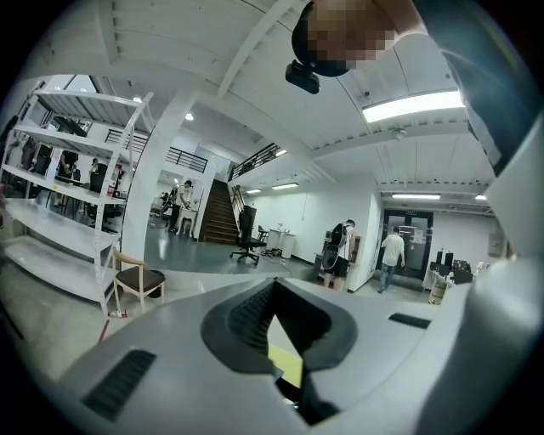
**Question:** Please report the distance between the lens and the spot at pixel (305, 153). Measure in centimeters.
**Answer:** 228.4 cm

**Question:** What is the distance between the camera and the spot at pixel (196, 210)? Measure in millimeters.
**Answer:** 3215 mm

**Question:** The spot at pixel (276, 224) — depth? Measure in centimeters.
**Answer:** 444.2 cm

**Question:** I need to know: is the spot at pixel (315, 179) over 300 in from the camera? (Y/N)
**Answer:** N

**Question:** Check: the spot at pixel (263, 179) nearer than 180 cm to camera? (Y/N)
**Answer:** N

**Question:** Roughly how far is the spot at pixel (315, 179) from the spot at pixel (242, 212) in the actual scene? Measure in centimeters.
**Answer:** 244.1 cm

